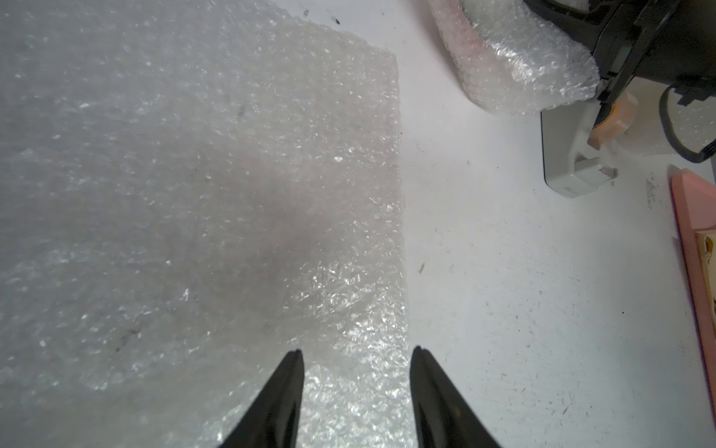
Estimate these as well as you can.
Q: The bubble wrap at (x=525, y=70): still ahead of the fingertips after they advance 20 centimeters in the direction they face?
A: no
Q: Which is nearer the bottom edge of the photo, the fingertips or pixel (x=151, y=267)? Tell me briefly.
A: The fingertips are nearer the bottom of the photo than pixel (x=151, y=267).
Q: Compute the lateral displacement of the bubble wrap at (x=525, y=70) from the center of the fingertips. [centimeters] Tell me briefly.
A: 12.1 centimeters to the right.
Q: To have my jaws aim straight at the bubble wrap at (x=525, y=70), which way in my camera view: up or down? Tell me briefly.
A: Looks like up.
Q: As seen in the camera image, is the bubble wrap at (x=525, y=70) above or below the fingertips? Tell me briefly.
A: In the camera image, the bubble wrap at (x=525, y=70) is above the fingertips.
